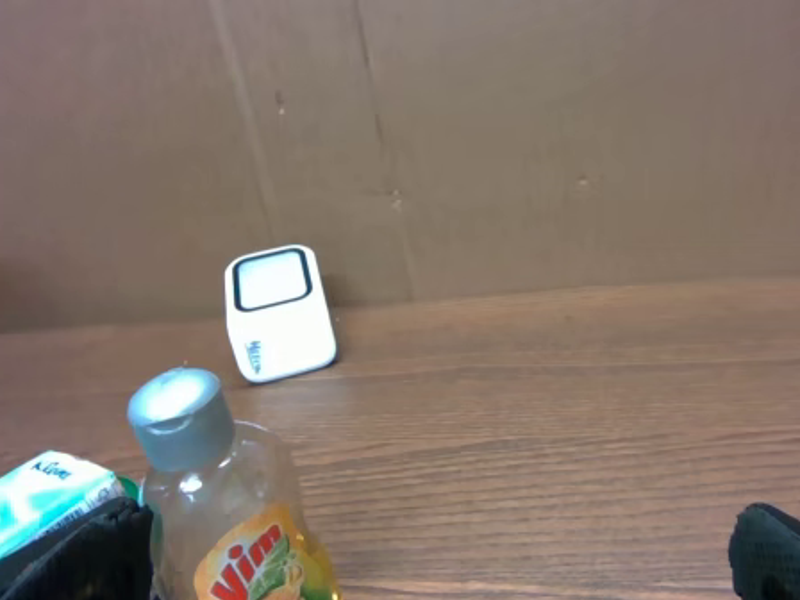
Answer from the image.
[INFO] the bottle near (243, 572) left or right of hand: Left.
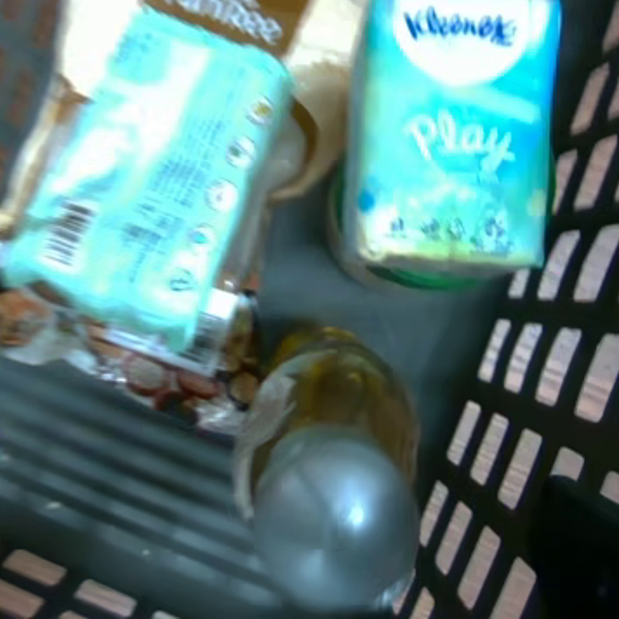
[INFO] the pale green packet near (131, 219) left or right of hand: Left.
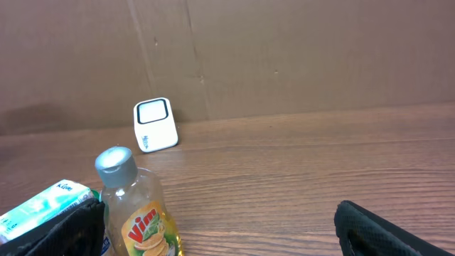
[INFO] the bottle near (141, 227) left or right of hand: Left.
